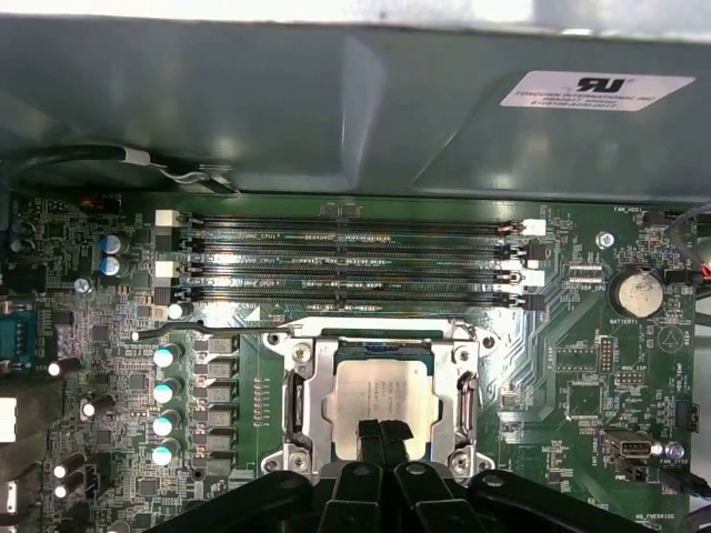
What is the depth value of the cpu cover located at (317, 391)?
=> From where the picture was taken, the cpu cover located at (317, 391) is about 18.6 cm away.
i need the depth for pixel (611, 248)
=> In this image, the depth of pixel (611, 248) is roughly 19.7 cm.
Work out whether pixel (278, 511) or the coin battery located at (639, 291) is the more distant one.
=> Depth comparison of pixel (278, 511) and the coin battery located at (639, 291): the farther is the coin battery located at (639, 291).
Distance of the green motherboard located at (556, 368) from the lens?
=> The estimated depth of the green motherboard located at (556, 368) from the camera is 19.6 cm.
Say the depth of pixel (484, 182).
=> Pixel (484, 182) appears at a camera distance of 16.9 cm.
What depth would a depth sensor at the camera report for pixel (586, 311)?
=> Along the camera's viewing axis, pixel (586, 311) is 19.7 cm out.
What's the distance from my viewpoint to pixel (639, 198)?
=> As far as I can tell, pixel (639, 198) is 18.9 cm from the camera.
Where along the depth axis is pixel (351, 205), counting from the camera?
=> Seen from the camera, pixel (351, 205) lies at a depth of 19.1 cm.
